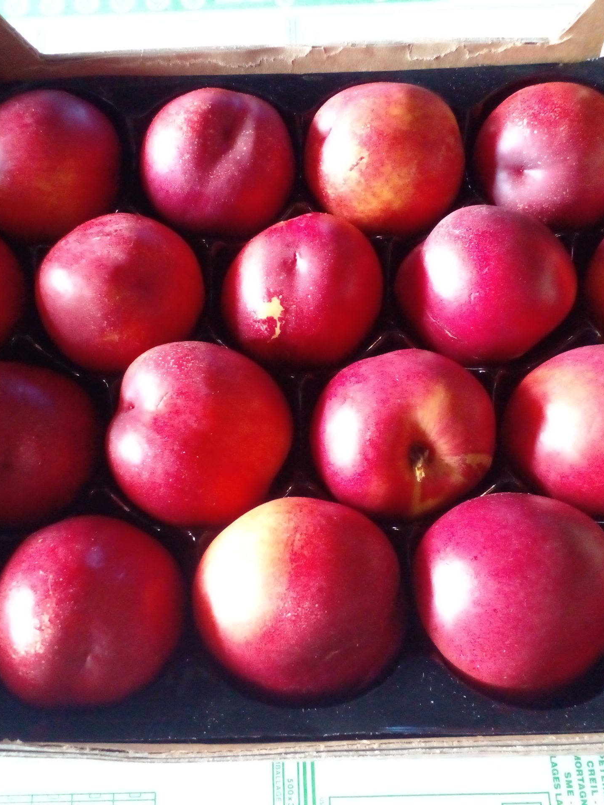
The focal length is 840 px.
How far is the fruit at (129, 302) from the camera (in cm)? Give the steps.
Endpoints: (34, 290), (204, 290)
True size ≈ 7.1 cm
Apparent size = 204 − 34 = 170 px
Depth = focal length × true size / apparent size = 840 × 7.1 / 170 = 35.1 cm
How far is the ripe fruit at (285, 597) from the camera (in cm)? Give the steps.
Endpoints: (193, 593), (399, 593)
True size ≈ 7.1 cm
Apparent size = 399 − 193 = 206 px
Depth = focal length × true size / apparent size = 840 × 7.1 / 206 = 29.0 cm
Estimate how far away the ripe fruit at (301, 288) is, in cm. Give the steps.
Endpoints: (222, 288), (382, 288)
True size ≈ 6.5 cm
Apparent size = 382 − 222 = 160 px
Depth = focal length × true size / apparent size = 840 × 6.5 / 160 = 34.1 cm
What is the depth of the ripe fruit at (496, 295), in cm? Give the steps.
Endpoints: (395, 284), (576, 284)
True size ≈ 7.4 cm
Apparent size = 576 − 395 = 181 px
Depth = focal length × true size / apparent size = 840 × 7.4 / 181 = 34.3 cm
